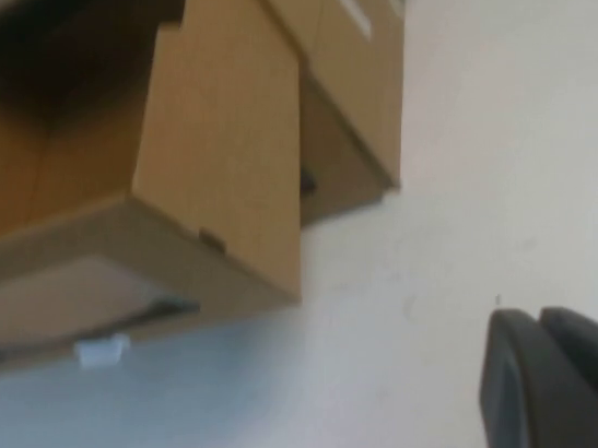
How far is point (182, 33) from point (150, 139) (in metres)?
0.07

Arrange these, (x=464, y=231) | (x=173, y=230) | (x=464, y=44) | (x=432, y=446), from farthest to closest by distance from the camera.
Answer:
(x=464, y=44) → (x=464, y=231) → (x=432, y=446) → (x=173, y=230)

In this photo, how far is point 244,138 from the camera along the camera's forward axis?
342mm

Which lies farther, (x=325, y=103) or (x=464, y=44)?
(x=464, y=44)

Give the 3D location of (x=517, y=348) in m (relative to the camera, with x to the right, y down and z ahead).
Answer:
(0.032, 0.018, 0.099)

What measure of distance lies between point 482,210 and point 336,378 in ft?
0.49

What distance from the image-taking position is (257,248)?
0.33m

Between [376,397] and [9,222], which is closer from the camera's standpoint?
[376,397]

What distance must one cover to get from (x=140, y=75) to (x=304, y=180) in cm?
15.0

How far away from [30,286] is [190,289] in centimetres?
8.1

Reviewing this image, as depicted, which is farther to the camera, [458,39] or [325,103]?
[458,39]

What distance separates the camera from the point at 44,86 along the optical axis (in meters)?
0.55

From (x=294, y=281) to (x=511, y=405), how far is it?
9.68 inches

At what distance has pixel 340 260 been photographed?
19.43 inches

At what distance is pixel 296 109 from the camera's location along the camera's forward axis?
1.334ft

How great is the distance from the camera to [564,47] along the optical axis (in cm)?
52.2

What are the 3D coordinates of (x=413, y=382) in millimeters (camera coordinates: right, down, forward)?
(67, 93, 389)

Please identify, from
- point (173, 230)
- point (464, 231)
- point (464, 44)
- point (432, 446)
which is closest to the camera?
point (173, 230)

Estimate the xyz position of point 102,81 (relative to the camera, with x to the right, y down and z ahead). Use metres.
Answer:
(-0.160, -0.116, 0.536)

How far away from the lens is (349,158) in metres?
0.49

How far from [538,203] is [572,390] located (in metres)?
0.37

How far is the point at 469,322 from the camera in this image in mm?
396

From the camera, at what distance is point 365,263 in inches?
18.79
